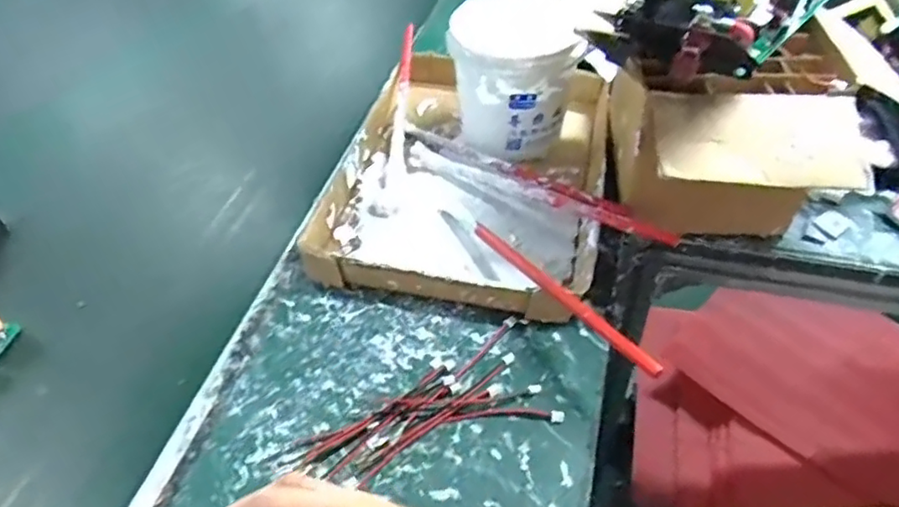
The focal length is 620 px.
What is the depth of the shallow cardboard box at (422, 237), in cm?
60.2
